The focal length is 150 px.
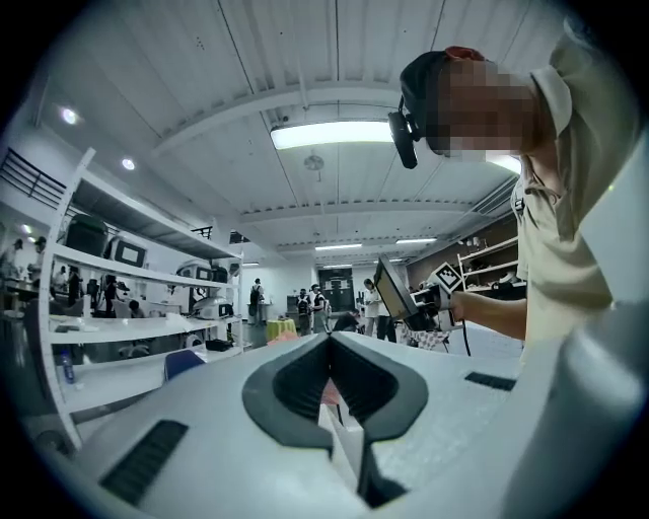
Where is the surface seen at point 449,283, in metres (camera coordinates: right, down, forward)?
(0.302, 0.065, 0.307)

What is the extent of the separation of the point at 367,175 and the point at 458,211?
7.514ft

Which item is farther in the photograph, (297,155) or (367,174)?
(367,174)

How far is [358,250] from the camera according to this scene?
4835 mm

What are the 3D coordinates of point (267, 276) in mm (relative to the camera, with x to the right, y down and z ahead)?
(-2035, 701, 5213)

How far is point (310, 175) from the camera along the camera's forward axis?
6.662 feet

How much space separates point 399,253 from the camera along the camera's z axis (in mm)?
4804

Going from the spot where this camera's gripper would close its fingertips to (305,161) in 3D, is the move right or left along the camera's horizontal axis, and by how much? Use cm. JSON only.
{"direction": "left", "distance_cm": 19.1}

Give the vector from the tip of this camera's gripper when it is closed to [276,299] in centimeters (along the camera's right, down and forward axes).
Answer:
(-167.7, 143.9, 494.6)

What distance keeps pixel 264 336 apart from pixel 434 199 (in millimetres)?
5736

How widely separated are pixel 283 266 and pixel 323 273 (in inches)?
57.65

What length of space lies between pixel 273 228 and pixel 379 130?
3.10 meters

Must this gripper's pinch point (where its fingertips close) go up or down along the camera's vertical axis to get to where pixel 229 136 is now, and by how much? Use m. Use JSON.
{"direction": "up", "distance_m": 1.365}

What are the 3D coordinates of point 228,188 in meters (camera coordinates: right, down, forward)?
(-1.505, -1.078, 2.058)

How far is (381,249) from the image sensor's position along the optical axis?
4.79 metres

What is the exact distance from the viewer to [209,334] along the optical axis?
181.0 cm

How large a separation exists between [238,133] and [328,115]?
95.2 centimetres

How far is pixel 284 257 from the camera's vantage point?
5090 mm

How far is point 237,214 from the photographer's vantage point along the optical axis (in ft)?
8.93

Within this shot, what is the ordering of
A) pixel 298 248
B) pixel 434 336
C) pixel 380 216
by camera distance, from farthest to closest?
pixel 298 248
pixel 380 216
pixel 434 336

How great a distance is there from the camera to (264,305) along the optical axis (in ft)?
16.36

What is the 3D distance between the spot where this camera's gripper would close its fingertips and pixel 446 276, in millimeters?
362

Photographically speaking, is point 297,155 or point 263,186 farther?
point 263,186

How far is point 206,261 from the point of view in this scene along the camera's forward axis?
199.8cm

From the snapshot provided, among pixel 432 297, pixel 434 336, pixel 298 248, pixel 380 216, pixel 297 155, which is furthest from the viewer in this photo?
pixel 298 248

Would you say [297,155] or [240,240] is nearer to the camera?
[297,155]

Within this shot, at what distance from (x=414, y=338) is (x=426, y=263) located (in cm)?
336.8
